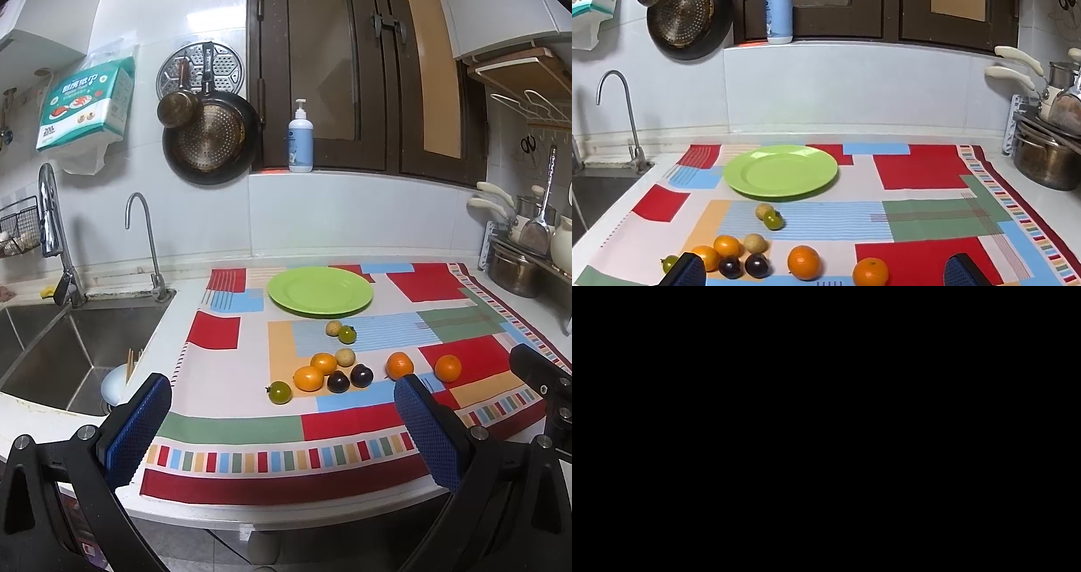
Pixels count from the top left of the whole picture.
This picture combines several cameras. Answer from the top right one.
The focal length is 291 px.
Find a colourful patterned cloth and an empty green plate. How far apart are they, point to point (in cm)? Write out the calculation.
Colourful patterned cloth: pixel (919, 169), depth ≈ 58.6 cm
Empty green plate: pixel (780, 171), depth ≈ 57.2 cm
Offset in the image plane ≈ 28.6 cm
Depth offset = 58.6 - 57.2 = 1.4 cm
Straight-line distance = √(offset in the image plane² + depth offset²) = √(28.6² + 1.4²) = 28.6 cm
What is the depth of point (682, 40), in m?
0.538
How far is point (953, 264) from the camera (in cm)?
10.1
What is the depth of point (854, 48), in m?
0.594
